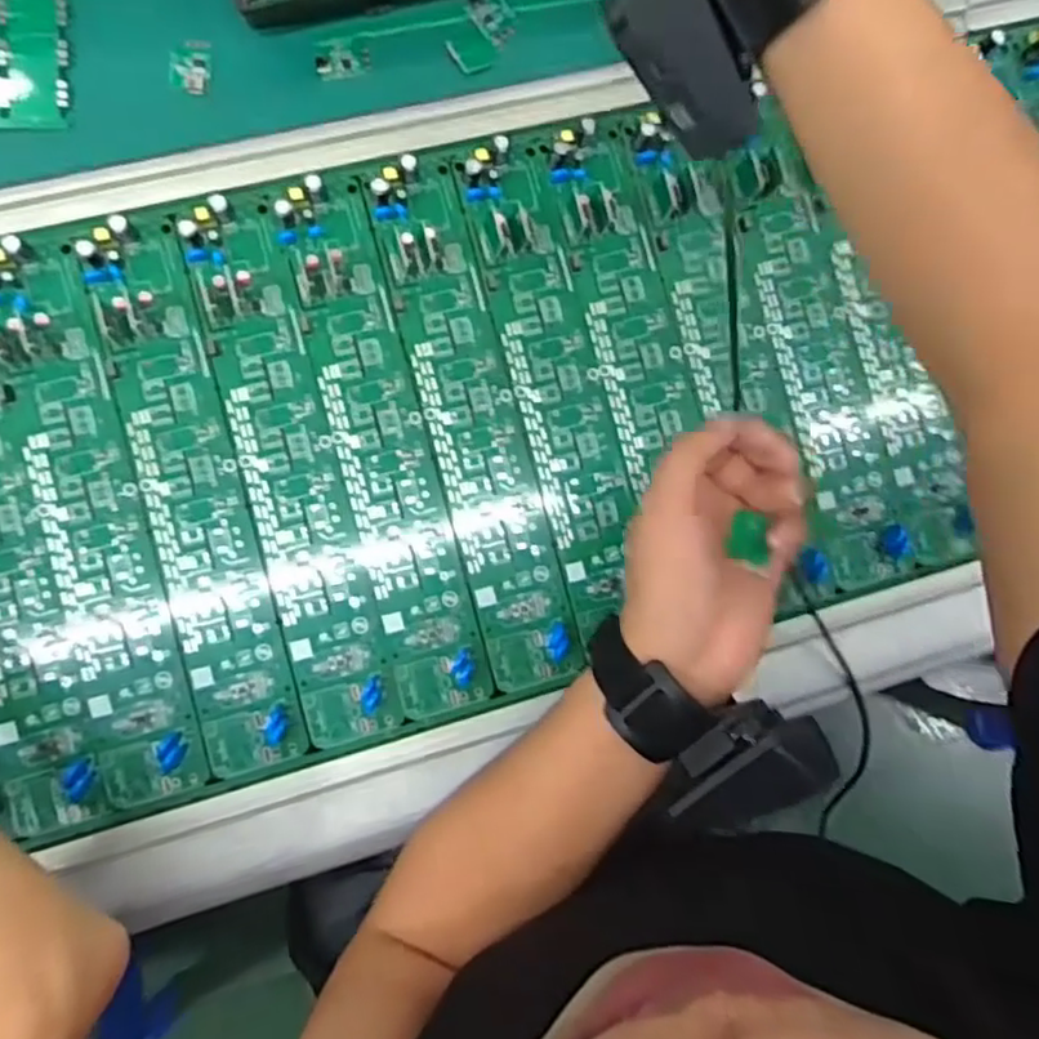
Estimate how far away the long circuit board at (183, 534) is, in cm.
40.1
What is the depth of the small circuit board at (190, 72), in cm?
40.5
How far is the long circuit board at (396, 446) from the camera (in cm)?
41.8
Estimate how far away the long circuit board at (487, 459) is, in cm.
41.5
